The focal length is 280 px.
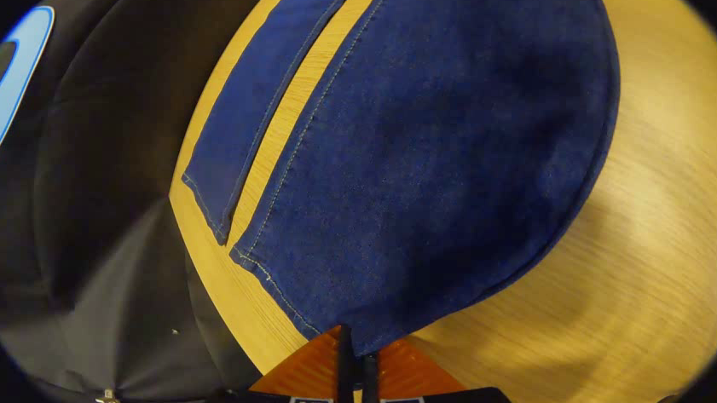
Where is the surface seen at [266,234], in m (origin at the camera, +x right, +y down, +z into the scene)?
(-0.077, 0.031, 0.217)

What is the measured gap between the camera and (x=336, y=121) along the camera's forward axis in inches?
6.97

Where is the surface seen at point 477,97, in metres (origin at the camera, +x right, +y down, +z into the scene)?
(0.057, -0.057, 0.113)

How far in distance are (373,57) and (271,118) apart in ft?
0.403

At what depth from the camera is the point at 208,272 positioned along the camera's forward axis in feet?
0.999

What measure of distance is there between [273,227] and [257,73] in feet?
0.679

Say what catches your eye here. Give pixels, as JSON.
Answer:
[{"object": "light wooden table", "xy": [677, 233]}]

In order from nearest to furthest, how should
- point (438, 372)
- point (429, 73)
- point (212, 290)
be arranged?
point (438, 372) → point (429, 73) → point (212, 290)

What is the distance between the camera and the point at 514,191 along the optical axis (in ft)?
0.332

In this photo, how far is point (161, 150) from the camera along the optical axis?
43.2 cm

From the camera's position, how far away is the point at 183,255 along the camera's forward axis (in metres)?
0.472

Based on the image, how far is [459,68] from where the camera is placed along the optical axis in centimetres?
12.0

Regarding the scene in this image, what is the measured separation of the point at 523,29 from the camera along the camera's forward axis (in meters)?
0.093

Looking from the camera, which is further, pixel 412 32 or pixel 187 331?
pixel 187 331

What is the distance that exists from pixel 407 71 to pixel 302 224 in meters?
0.134

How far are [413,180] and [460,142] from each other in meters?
0.032

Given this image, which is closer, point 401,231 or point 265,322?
point 401,231

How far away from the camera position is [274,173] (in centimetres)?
21.8
